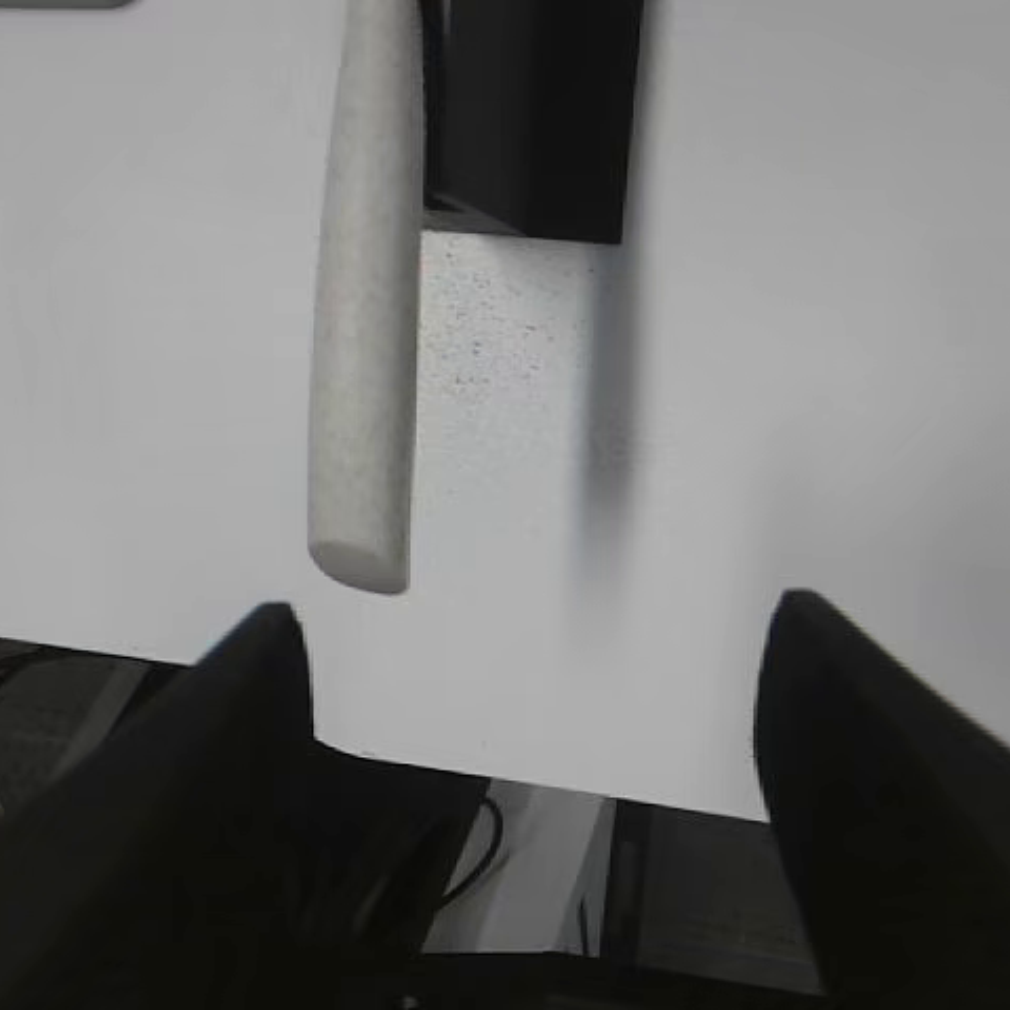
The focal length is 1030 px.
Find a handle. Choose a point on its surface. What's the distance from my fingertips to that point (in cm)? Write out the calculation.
Where the fingertips would meet: at (537, 682), depth ≈ 12.1 cm
Handle: at (362, 388), depth ≈ 20.0 cm
Forward = object depth − fingertip depth = 20.0 − 12.1 = 7.9 cm
Right of the fingertips ≈ -3.5 cm
Down from the fingertips ≈ -4.1 cm
Straight-line distance = √(forward² + right² + down²) = √(7.9² + (-3.5)² + (-4.1)²) = 9.6 cm
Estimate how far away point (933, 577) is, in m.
0.332
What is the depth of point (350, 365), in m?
0.200
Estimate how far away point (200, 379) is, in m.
0.360
